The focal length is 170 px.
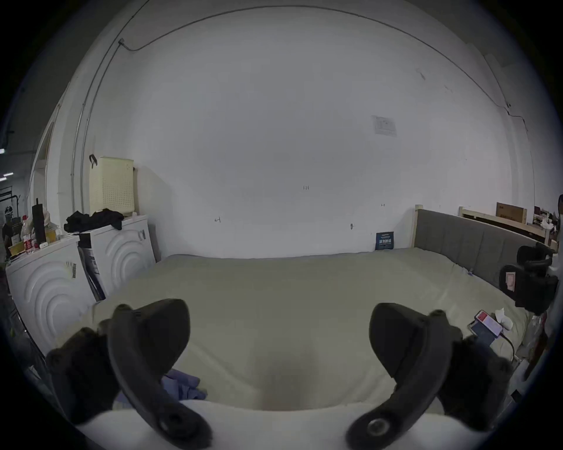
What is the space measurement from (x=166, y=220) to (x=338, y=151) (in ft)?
4.631

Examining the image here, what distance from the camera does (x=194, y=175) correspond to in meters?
1.081

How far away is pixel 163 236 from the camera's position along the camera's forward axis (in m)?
1.172

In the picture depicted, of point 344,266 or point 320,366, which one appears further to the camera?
point 344,266

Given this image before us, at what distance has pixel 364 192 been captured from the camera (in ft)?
3.592

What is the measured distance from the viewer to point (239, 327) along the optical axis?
47.1cm

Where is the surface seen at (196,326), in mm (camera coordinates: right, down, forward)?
(-294, 345, 454)

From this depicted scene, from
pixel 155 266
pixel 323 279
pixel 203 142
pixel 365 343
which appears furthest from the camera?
pixel 203 142

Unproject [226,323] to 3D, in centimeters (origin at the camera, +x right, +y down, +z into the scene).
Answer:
(-19.0, 33.4, 48.6)

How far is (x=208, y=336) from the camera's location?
0.419 metres

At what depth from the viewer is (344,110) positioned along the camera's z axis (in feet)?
3.209

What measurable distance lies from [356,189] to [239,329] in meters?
1.096

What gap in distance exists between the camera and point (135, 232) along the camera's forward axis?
879 millimetres

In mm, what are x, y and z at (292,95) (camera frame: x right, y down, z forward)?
(77, -947, 961)

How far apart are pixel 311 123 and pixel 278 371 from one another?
1.300 m

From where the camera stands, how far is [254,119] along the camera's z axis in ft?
3.288

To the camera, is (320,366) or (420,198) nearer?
(320,366)

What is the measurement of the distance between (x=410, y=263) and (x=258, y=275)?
897 mm

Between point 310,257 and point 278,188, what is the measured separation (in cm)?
50.6

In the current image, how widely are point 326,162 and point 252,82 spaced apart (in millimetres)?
844

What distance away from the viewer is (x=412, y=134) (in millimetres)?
987

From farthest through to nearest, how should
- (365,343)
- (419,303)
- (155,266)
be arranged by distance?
(155,266), (419,303), (365,343)

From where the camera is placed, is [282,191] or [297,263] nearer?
[297,263]
